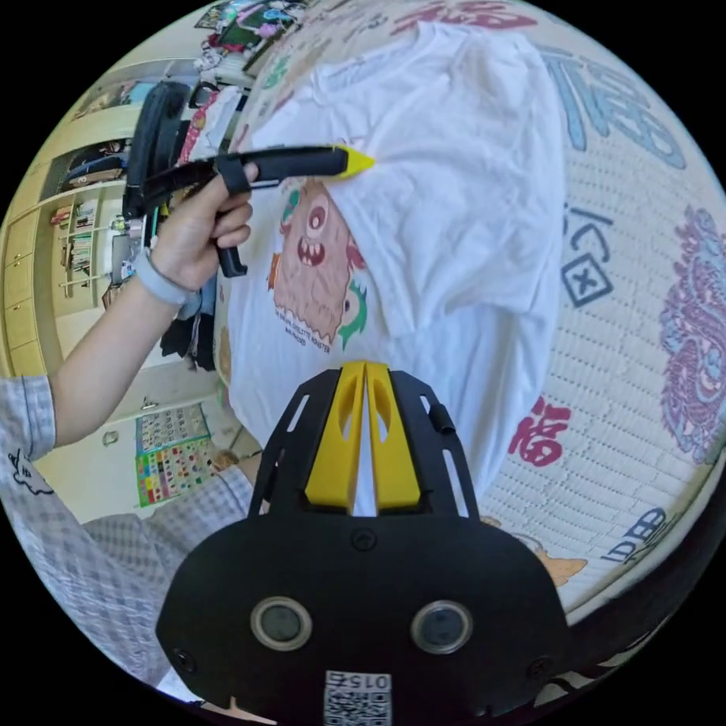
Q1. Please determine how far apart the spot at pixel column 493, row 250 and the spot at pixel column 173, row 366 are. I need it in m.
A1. 2.902 m

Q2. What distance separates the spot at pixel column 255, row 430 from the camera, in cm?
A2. 40.8 cm

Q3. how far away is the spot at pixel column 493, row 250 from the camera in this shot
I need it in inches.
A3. 3.9 in

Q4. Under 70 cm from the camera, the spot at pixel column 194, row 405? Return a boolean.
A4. False

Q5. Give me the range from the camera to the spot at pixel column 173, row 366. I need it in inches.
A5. 77.5 in

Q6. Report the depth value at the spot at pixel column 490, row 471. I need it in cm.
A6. 12.1 cm

